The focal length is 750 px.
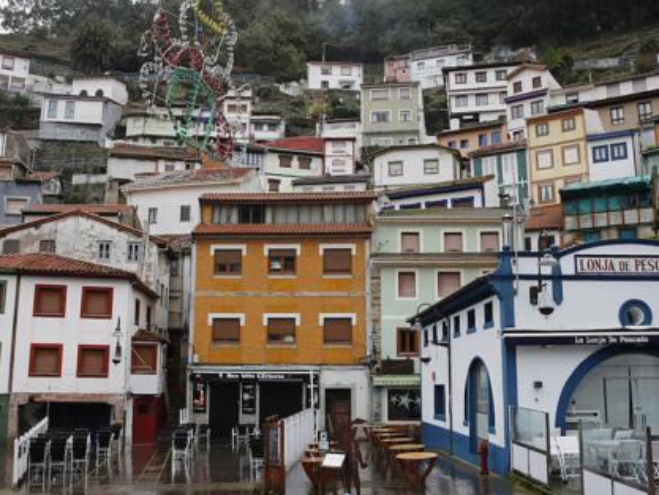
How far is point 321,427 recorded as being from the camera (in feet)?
114

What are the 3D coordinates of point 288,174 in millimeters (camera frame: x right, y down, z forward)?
(-3744, -6634, 68552)

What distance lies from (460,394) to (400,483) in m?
5.33

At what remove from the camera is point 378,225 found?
3726 cm

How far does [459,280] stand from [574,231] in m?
16.9

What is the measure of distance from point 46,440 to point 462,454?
1203cm

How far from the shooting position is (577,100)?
69.0m

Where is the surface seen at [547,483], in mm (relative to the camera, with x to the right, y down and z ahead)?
(4692, 5061, 16436)

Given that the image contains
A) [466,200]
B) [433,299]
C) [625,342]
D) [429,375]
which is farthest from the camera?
[466,200]

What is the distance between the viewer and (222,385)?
35.9 meters

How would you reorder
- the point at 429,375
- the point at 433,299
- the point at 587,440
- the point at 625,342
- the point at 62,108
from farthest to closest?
the point at 62,108
the point at 433,299
the point at 429,375
the point at 625,342
the point at 587,440

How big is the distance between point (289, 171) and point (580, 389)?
168 feet

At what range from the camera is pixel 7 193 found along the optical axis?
54.1 meters

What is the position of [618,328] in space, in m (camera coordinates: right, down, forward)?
(7.43, 2.07, 19.53)

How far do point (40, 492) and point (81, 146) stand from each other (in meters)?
62.9

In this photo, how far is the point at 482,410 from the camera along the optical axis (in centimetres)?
2167

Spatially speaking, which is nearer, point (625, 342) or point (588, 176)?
point (625, 342)

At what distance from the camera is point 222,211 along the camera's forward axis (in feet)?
126

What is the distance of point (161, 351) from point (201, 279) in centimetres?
407

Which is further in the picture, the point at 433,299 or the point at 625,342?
the point at 433,299

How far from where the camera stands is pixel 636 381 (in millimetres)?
19844

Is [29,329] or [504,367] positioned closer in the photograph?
[504,367]

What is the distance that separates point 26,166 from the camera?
67622 mm
